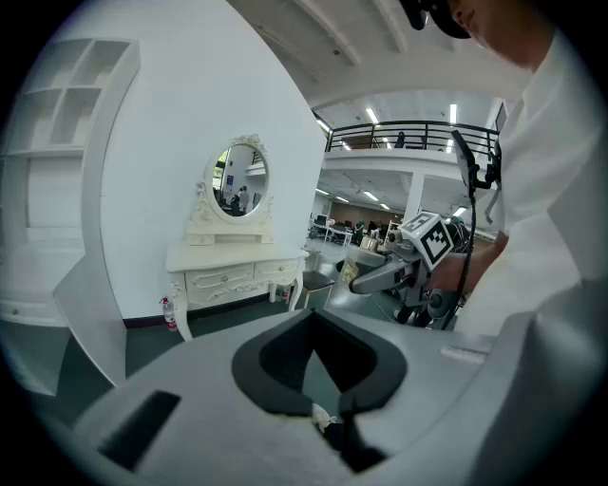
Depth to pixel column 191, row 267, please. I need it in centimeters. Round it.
57 centimeters.
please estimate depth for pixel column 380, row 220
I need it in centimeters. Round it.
552 centimeters.
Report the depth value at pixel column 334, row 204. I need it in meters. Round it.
5.59 meters.
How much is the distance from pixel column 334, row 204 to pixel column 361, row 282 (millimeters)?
5724 millimeters.
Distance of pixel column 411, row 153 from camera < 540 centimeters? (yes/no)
Yes.
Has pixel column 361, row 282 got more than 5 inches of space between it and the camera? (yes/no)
Yes.
